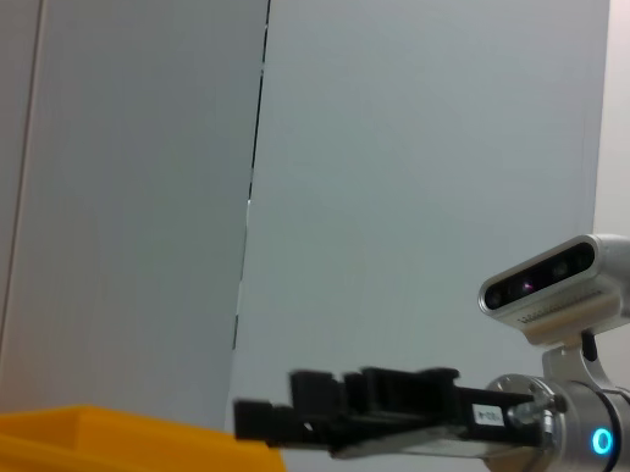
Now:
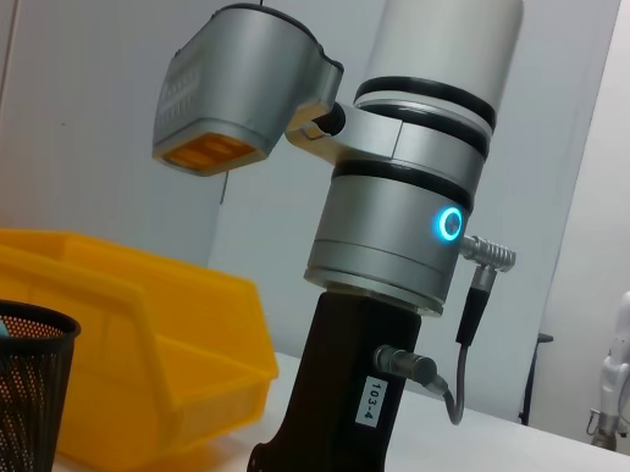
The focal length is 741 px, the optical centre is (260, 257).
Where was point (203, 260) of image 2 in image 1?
[220, 409]
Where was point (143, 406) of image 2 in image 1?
out of view
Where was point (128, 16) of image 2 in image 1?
[128, 186]
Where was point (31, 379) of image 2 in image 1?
out of view
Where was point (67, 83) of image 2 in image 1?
[73, 258]
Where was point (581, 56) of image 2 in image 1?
[570, 175]
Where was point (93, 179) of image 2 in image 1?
[104, 346]
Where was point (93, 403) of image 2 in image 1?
out of view
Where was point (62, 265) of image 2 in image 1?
[78, 454]
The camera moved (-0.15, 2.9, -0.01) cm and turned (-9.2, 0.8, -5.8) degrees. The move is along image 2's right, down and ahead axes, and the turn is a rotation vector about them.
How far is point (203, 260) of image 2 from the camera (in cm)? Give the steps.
Same point in image 1: (220, 409)
Lens distortion: small
With the camera's turn undone = (220, 409) rotated by (9.2, -0.8, 5.8) degrees = (202, 283)
Shift in y = 283 - 260 = 23 px
Pixels from centre = 283 - 257 = 26 px
Depth = (focal length · move down - pixels from centre · move ahead) / shift = (741 · 2.9 - 26 · (-0.01)) / 23 = (2148.9 - (-0.26)) / 23 = 2149.16 / 23 = 93.4 cm
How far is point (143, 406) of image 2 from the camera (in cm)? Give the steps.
Same point in image 1: out of view, so can't triangulate
Estimated depth ≈ 43.4 cm
